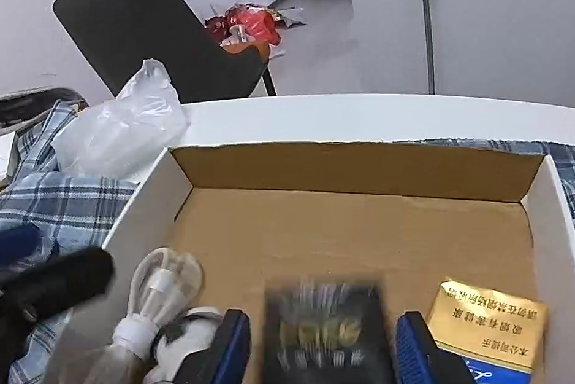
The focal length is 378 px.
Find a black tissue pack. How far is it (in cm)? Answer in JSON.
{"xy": [327, 359], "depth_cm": 10.4}
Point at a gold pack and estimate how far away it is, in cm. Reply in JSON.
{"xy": [489, 335], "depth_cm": 14.5}
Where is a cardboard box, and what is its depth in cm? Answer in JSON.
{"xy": [559, 205], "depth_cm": 15.4}
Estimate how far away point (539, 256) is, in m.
0.17
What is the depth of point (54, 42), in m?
1.23
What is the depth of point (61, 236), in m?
0.22
